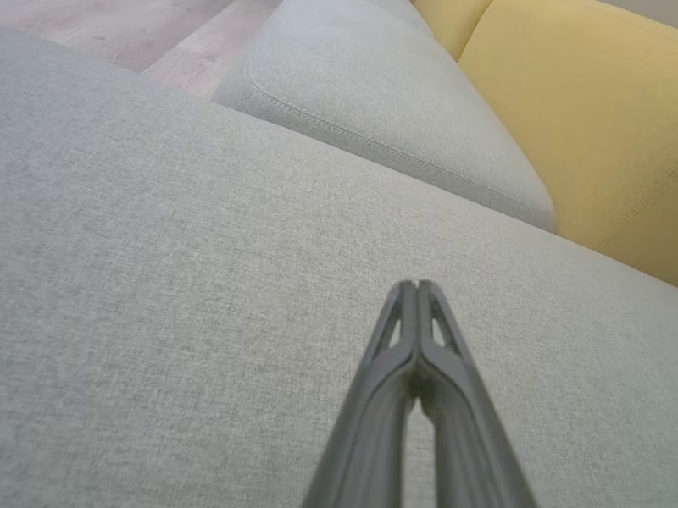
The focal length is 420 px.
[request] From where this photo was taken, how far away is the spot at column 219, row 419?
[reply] Looks like 6.5 inches.
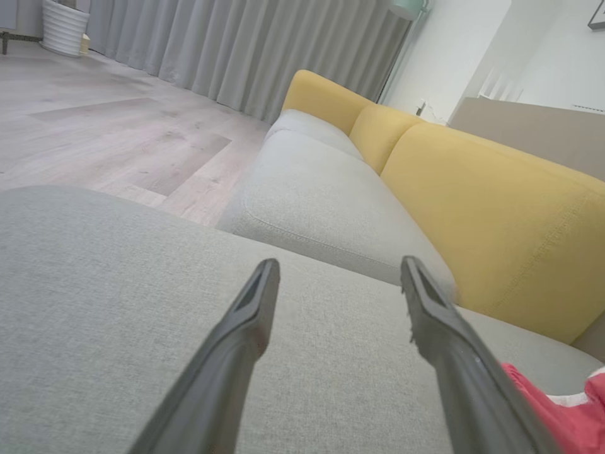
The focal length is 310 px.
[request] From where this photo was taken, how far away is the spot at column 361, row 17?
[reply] Looks like 125.1 inches.
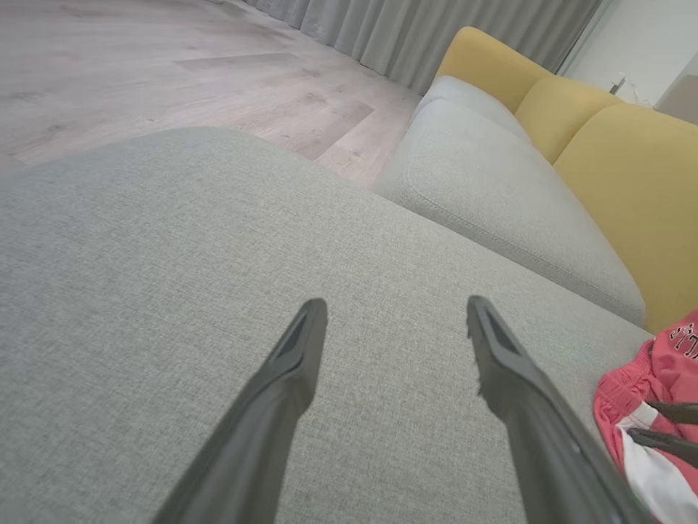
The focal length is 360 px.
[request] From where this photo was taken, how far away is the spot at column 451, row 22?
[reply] Looks like 120.0 inches.
